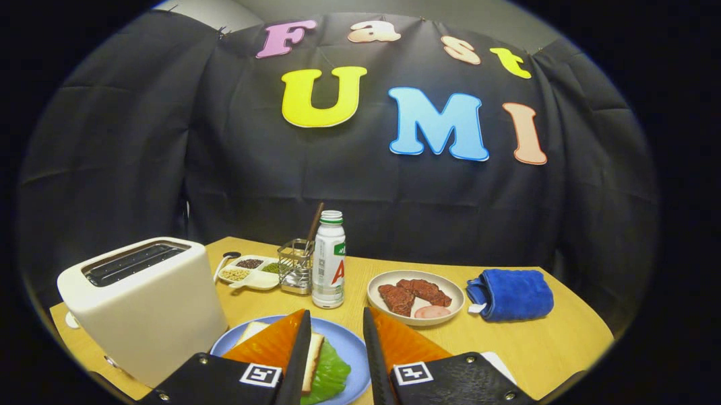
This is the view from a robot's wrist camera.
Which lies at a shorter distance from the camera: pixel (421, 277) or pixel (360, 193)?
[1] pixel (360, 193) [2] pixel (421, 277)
[2] pixel (421, 277)
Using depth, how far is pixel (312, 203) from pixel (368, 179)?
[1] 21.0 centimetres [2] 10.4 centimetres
[1] 21.0 centimetres
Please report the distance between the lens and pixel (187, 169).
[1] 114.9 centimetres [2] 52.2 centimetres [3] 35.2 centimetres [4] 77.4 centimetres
[4] 77.4 centimetres
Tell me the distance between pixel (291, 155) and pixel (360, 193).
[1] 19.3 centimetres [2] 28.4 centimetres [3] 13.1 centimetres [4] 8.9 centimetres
[2] 28.4 centimetres
